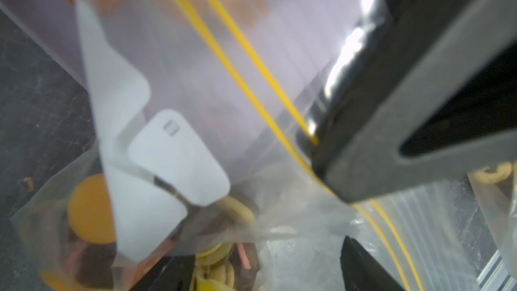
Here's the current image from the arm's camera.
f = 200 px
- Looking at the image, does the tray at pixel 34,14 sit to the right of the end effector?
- No.
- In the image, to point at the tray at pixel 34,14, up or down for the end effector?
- Up.
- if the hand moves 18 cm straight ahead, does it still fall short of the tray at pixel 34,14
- No.
